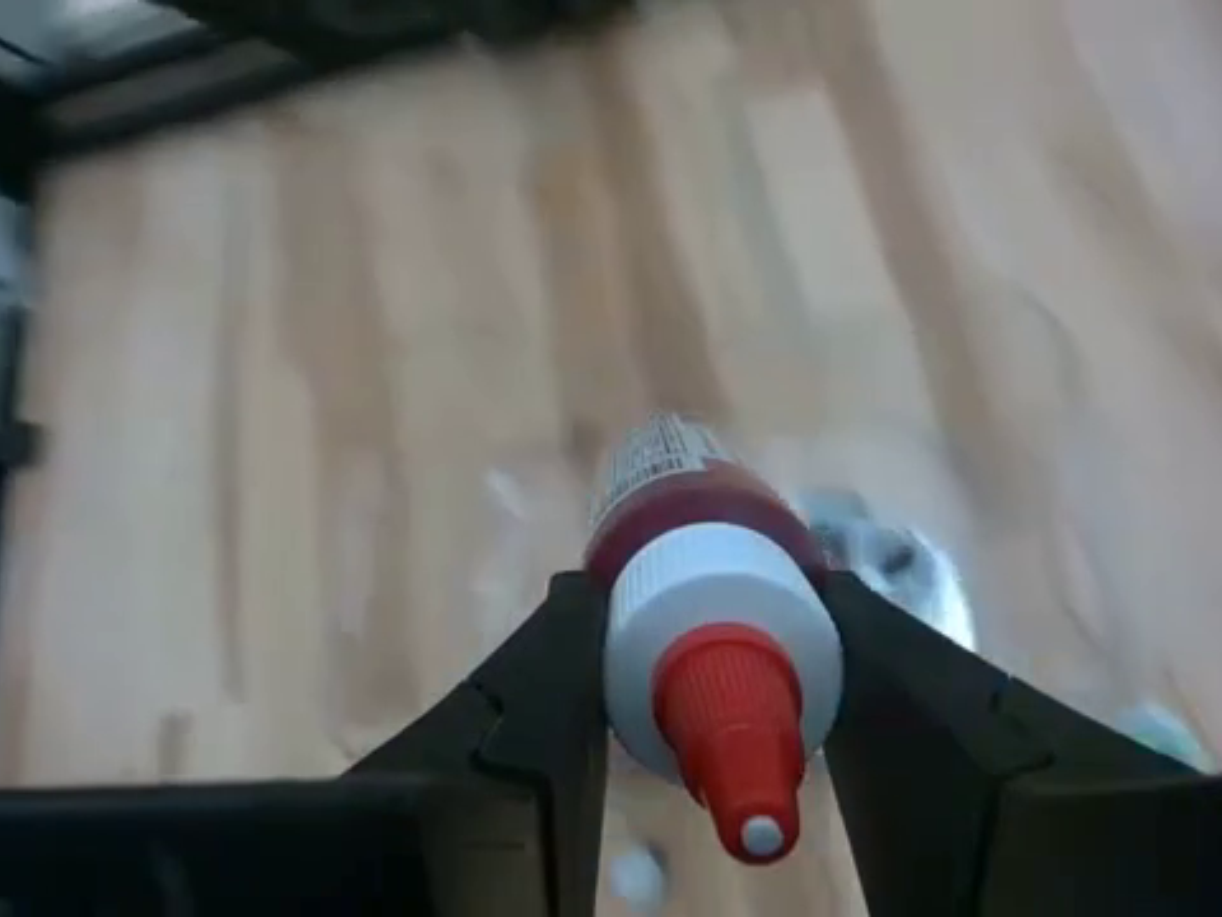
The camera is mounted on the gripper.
End to end, the red cap seen at 724,676 spans about 0.02 m.
